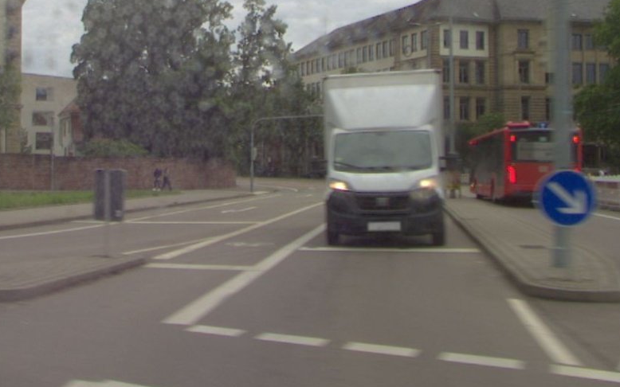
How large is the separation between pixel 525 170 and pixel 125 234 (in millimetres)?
17846

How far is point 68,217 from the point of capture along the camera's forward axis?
904 inches

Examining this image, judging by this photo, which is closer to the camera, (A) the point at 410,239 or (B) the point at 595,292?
(B) the point at 595,292

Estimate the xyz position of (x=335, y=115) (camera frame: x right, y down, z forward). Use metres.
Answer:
(0.46, -1.48, 15.71)

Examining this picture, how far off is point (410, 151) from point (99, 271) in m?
7.72

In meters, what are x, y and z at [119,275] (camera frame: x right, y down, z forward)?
(-2.48, 1.04, 10.03)

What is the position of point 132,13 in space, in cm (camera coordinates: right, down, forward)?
(-1454, -1430, 6258)

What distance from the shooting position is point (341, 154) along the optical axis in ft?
53.2

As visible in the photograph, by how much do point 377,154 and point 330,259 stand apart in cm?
401

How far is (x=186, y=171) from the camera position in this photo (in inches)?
2293

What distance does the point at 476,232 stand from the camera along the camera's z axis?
16391 mm

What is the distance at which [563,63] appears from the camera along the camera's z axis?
10297 mm

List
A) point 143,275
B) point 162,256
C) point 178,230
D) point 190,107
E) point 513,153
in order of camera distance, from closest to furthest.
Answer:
point 143,275 < point 162,256 < point 178,230 < point 513,153 < point 190,107

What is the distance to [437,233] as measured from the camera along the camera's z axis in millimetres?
14435

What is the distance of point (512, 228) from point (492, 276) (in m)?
6.74

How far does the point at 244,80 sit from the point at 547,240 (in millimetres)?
52160

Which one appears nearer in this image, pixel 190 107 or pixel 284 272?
pixel 284 272

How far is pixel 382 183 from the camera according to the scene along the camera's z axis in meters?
14.1

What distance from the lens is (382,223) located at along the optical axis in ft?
45.5

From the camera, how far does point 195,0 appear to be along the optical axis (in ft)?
201

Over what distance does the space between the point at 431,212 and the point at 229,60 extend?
51.7 metres

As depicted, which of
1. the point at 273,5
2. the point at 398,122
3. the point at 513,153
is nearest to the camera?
the point at 398,122

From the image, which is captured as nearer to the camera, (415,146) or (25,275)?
(25,275)
